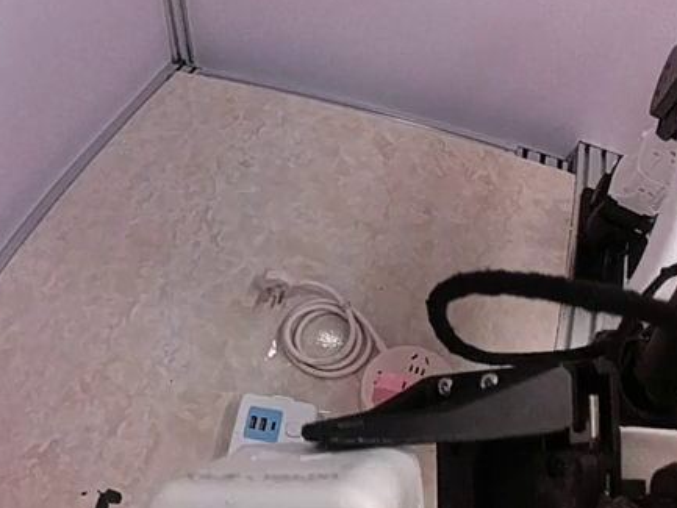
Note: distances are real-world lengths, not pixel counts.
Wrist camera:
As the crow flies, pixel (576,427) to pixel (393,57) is 796 mm.
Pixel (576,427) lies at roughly 160 mm from the camera.
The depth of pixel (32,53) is 642 mm.
